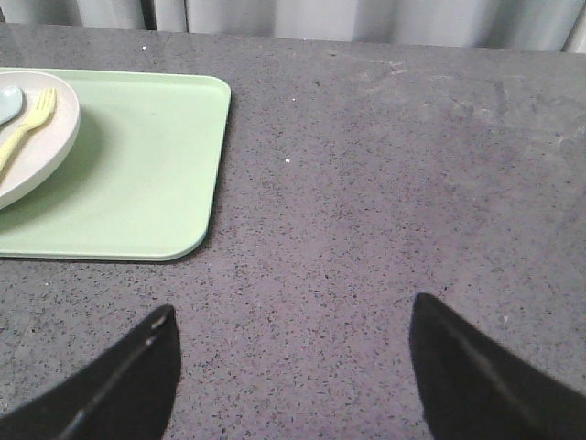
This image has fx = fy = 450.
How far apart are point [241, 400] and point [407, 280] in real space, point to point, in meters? Close to 0.16 meters.
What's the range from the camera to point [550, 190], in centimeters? Point [550, 190] sits about 44 centimeters away.
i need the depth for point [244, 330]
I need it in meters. It's about 0.33 meters away.
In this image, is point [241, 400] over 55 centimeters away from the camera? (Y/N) N.
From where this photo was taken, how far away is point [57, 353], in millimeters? 309 millimeters.
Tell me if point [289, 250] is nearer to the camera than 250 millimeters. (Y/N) N.
